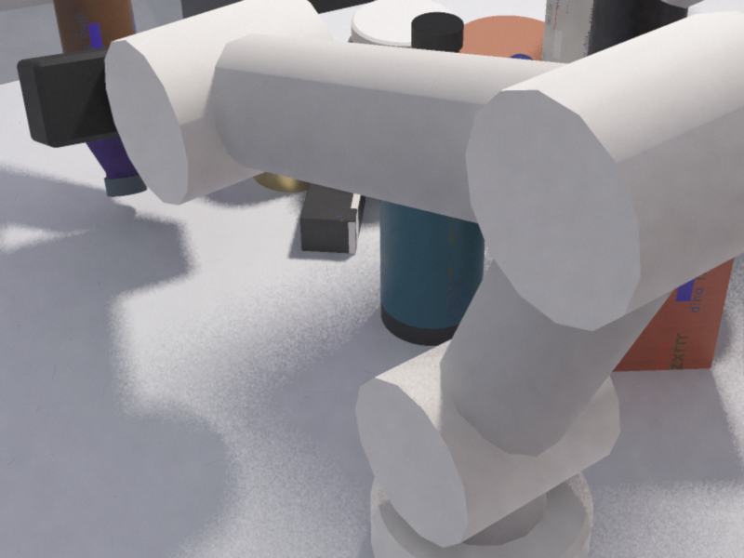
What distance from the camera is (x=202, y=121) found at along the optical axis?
2.028 ft

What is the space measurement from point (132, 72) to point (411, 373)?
0.21 m

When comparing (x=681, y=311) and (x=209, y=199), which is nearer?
(x=681, y=311)

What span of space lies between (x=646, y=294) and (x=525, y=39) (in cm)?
75.2

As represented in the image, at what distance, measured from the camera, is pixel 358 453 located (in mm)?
738

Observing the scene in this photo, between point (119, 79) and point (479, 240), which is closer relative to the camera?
point (119, 79)

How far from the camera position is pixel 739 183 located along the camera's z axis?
42.4cm

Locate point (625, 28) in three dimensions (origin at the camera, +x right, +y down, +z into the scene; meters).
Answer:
(0.177, -0.175, 0.872)

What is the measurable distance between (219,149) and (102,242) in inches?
12.01

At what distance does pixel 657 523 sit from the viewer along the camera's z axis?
0.69 m

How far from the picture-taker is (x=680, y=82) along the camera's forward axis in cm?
42.3

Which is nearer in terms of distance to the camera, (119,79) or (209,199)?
(119,79)

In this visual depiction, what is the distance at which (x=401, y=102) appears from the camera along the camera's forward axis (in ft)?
1.69

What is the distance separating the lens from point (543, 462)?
0.60 metres

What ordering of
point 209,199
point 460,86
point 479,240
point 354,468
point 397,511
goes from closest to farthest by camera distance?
point 460,86
point 397,511
point 354,468
point 479,240
point 209,199

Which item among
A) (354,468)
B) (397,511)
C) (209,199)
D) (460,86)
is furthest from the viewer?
(209,199)

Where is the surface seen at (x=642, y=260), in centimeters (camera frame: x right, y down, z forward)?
(8.8, -0.6, 40.7)

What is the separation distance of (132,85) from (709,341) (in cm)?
38.6

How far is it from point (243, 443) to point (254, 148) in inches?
8.43

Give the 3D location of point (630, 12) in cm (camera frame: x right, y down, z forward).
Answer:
(17.9, -18.5, 86.4)

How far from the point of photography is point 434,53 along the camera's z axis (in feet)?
1.75

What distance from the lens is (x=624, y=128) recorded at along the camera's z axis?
406mm

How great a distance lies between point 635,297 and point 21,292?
55.2 centimetres
